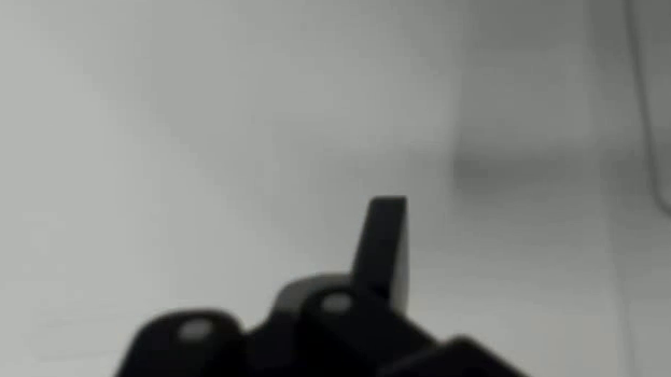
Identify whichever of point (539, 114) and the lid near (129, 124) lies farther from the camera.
lid near (129, 124)
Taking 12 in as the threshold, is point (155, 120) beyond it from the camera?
Nope.
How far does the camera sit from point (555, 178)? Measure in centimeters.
16.9
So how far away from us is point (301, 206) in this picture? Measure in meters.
0.191
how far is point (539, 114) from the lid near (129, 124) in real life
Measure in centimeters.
9.9
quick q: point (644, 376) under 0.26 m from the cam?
Yep.
